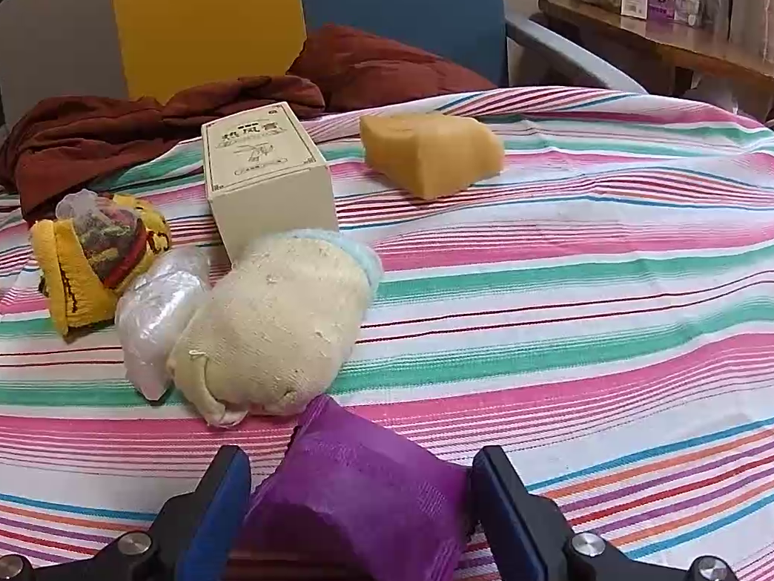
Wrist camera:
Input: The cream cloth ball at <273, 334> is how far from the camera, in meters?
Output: ~0.132 m.
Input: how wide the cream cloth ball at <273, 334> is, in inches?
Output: ~1.9 in.
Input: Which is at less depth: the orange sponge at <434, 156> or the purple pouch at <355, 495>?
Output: The purple pouch.
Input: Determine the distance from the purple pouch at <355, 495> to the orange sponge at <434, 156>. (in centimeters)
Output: ~18.2 cm.
